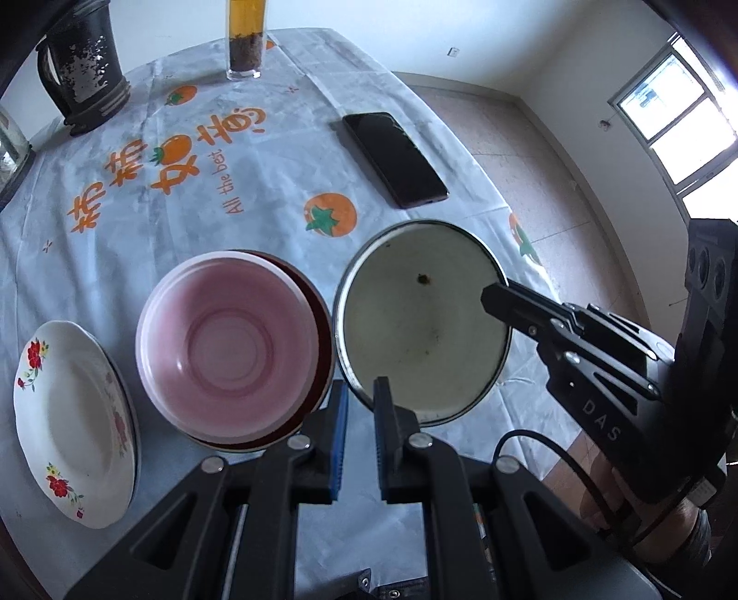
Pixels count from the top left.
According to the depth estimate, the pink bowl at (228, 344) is 189 millimeters from the camera.
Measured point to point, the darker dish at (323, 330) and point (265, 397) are 61 millimeters apart.
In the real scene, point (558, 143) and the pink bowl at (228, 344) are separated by 3407 millimeters, point to point.
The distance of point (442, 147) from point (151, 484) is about 518 millimeters.
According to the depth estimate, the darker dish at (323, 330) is 175 millimeters from the camera.
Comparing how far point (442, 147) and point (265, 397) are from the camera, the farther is point (442, 147).
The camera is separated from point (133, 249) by 207 millimeters.
